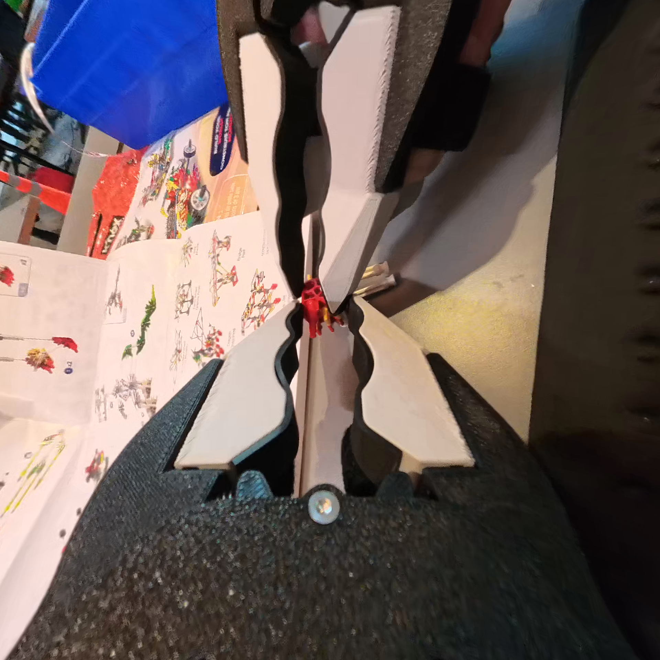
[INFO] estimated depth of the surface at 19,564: 24.8 cm
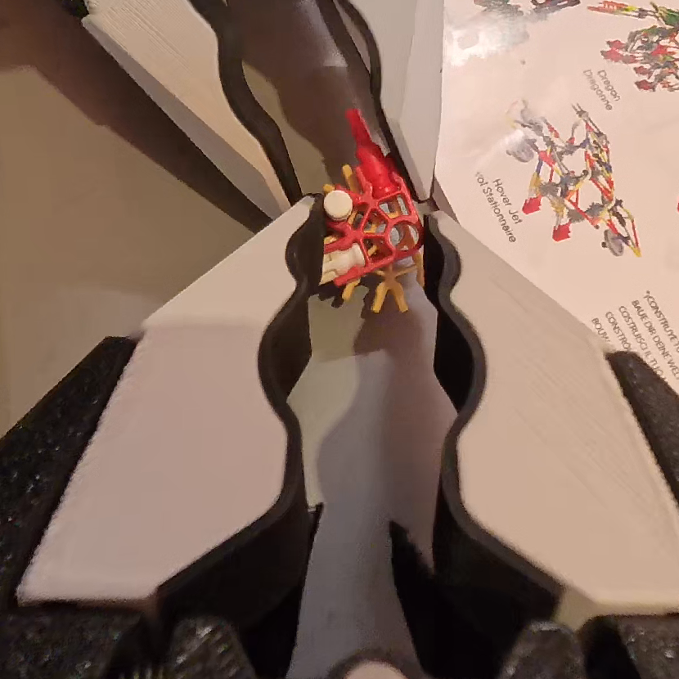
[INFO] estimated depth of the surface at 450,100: 17.2 cm
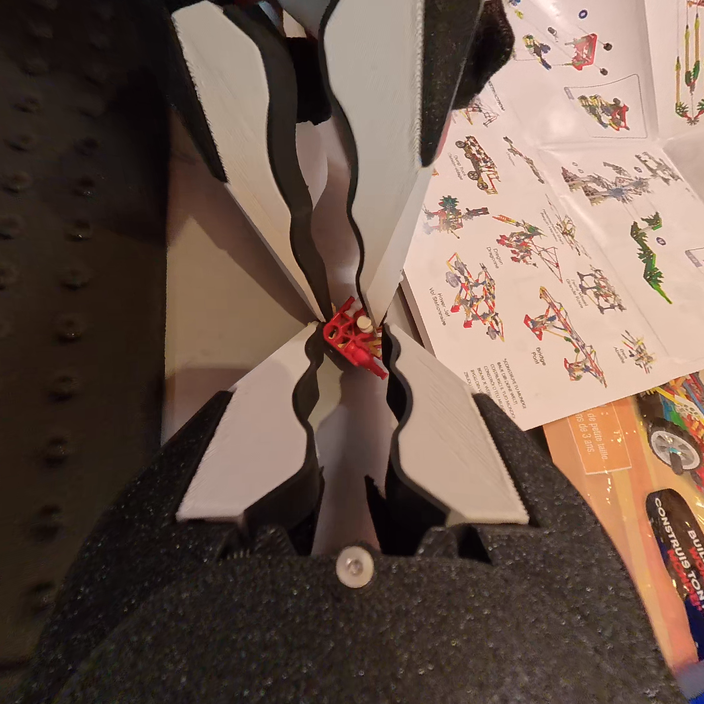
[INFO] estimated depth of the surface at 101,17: 17.3 cm
